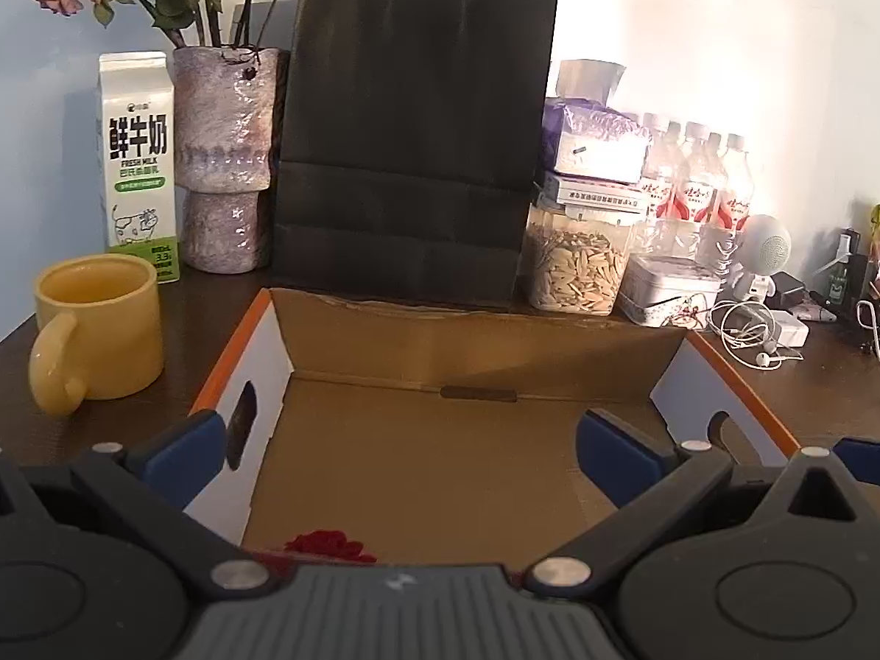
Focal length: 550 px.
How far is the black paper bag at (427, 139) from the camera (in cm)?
53.7
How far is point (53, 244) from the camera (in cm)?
68.0
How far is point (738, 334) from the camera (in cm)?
54.9
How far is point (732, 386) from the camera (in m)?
0.322
